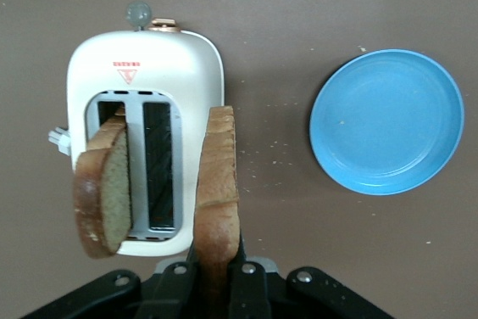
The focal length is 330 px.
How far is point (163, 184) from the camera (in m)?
0.34
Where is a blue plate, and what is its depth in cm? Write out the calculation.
Location: (388, 121)
Edge pixels: (309, 122), (464, 122)
Size in the image = 464 - 309 = 155 px
Real size ≈ 19.9 cm
Depth = focal length × real size / size in the image = 330 × 19.9 / 155 = 42.4 cm
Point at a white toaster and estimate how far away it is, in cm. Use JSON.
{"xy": [149, 74], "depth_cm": 28.3}
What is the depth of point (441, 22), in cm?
42.0
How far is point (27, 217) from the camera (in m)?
0.50
